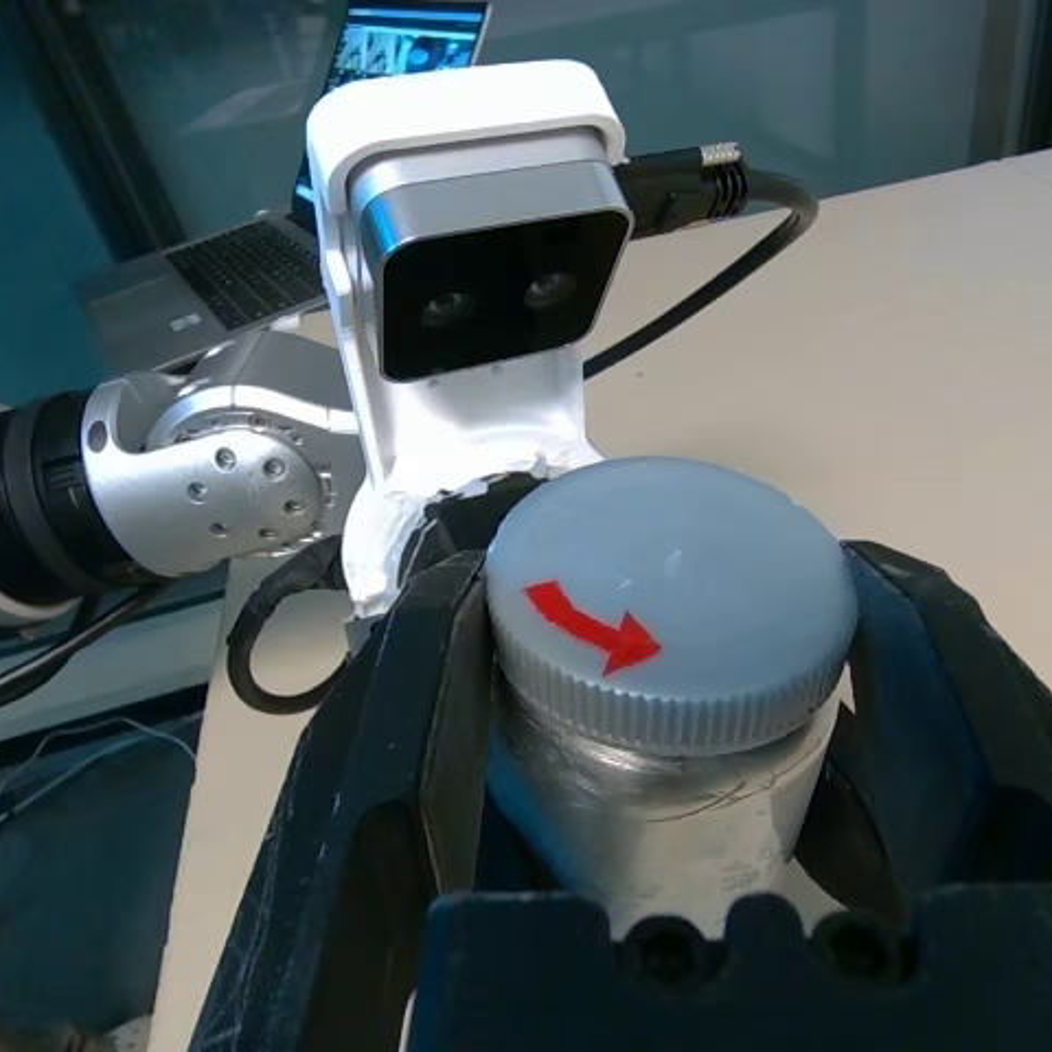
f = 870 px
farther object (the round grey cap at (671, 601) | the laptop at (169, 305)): laptop
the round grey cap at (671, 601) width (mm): 48
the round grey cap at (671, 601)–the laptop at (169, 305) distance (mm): 697
